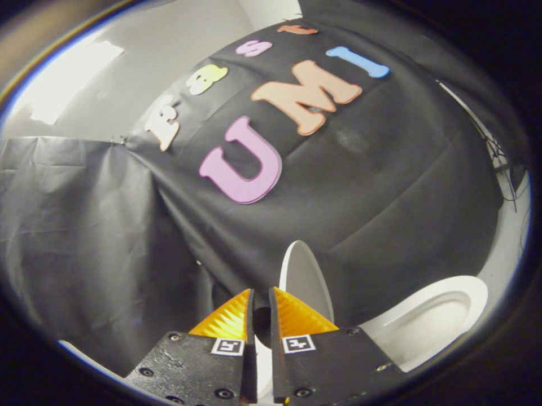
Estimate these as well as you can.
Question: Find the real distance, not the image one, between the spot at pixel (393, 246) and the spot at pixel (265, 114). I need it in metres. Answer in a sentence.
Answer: The distance separating the spot at pixel (393, 246) and the spot at pixel (265, 114) is roughly 0.640m.

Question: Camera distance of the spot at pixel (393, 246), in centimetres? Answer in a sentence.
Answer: The distance from the camera to the spot at pixel (393, 246) is 43.8cm.

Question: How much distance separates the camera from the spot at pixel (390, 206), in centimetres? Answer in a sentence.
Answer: The distance between the lens and the spot at pixel (390, 206) is 44.4cm.

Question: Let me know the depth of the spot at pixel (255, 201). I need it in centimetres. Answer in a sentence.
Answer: The range from the camera to the spot at pixel (255, 201) is 57.6cm.

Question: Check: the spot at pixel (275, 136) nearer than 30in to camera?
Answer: yes

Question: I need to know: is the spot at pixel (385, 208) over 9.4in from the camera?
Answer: yes

